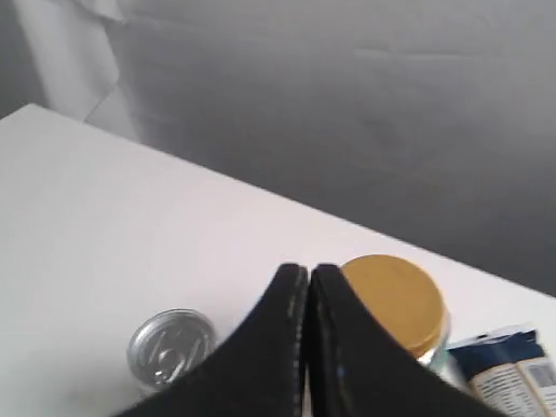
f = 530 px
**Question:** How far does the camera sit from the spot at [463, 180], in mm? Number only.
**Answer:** 869

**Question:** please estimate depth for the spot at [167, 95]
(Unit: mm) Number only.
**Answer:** 1067

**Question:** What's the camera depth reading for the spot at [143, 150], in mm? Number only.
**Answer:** 842

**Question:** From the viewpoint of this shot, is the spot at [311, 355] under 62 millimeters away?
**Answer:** no

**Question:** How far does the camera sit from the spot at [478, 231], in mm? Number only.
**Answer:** 932

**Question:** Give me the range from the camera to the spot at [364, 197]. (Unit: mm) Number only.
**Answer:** 1007

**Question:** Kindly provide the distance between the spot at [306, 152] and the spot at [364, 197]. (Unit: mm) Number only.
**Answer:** 141

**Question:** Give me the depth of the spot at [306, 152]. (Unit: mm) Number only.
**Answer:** 992

